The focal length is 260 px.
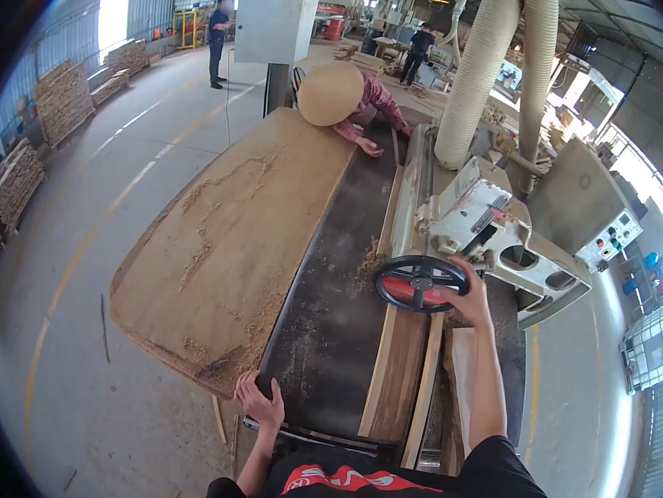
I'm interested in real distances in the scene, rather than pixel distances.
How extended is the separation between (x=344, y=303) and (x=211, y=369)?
1.368 feet

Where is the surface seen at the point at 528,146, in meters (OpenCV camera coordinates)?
(0.870, -0.481, 0.824)

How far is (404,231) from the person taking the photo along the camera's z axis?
722mm

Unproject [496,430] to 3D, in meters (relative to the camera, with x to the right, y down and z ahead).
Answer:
(0.288, 0.324, 0.297)

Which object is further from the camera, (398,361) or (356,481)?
(398,361)

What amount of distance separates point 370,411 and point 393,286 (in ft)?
1.16

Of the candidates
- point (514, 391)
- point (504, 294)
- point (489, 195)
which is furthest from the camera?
point (504, 294)

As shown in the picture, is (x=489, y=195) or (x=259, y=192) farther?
(x=259, y=192)

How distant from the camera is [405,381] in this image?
588 millimetres

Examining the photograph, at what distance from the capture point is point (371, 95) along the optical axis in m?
1.22

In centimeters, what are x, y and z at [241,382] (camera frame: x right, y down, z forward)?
(-22.4, 31.6, 52.8)

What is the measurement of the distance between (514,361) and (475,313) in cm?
49.7

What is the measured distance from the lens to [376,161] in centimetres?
111.1

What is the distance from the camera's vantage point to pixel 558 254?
623mm

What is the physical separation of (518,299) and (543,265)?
247 millimetres

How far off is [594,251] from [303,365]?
3.444ft

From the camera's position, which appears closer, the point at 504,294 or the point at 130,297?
the point at 130,297

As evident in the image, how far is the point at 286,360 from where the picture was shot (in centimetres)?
60.4

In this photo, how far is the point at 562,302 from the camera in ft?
2.31

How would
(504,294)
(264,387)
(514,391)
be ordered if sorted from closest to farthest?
1. (264,387)
2. (514,391)
3. (504,294)

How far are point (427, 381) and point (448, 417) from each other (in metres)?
0.15

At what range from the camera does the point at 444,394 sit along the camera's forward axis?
0.58 m

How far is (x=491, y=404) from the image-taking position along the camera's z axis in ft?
1.08
